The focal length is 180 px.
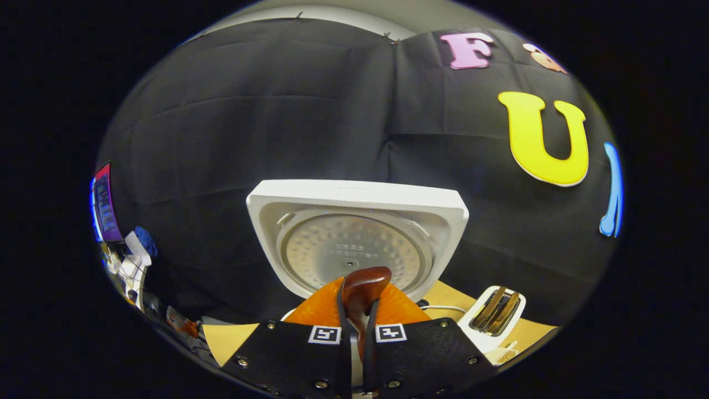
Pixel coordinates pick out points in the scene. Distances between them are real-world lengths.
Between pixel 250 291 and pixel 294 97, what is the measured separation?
86.0 centimetres

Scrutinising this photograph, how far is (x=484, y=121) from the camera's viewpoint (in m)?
0.386

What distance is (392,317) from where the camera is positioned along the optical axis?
80mm

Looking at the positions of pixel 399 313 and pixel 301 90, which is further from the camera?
pixel 301 90

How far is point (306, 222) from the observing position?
163mm

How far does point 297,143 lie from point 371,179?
31.7cm

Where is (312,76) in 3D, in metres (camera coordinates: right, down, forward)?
(-0.176, -0.573, 0.530)

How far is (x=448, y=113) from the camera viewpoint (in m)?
0.472

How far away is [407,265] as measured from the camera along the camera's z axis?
0.571ft

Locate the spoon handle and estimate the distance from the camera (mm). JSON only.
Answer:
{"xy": [360, 294], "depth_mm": 93}

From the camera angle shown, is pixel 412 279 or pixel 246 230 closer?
pixel 412 279

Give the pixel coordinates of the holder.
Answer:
(493, 315)

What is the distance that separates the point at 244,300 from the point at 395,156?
2.867 ft

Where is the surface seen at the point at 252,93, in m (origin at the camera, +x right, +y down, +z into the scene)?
(-0.368, -0.438, 0.437)

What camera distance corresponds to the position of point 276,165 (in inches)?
22.08

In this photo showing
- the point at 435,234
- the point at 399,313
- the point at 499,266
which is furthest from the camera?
the point at 499,266

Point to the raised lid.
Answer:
(354, 244)

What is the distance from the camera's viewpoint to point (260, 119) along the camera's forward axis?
1.624ft

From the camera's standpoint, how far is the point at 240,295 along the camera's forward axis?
49.0 centimetres

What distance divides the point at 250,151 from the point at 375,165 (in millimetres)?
456
